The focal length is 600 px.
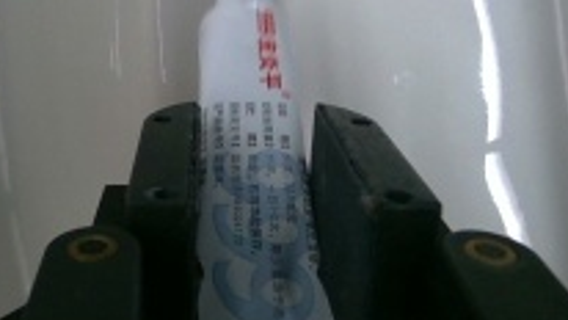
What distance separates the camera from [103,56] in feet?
0.634

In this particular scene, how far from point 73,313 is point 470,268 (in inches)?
1.62

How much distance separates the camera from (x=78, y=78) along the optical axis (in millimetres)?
193

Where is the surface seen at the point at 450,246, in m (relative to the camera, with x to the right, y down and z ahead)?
(0.018, 0.010, 0.071)

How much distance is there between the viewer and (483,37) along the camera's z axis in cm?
19.2

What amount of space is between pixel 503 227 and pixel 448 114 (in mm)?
37

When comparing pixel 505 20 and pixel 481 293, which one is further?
pixel 505 20

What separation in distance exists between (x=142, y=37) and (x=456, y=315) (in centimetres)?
15.4

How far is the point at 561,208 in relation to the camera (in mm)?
194

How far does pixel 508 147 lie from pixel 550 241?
30mm

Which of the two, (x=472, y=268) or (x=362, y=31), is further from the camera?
(x=362, y=31)

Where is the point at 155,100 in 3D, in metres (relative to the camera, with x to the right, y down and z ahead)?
(-0.042, -0.020, 0.194)

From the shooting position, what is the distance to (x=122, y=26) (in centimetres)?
19.3

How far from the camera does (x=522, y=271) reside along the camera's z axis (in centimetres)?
6.9

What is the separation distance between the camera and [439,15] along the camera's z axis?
0.628 ft

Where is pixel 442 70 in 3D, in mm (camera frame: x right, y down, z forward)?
(48, -28, 192)

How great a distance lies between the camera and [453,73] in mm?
192

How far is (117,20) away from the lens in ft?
0.633

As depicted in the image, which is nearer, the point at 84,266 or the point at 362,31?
the point at 84,266

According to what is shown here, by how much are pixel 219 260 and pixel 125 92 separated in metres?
0.124
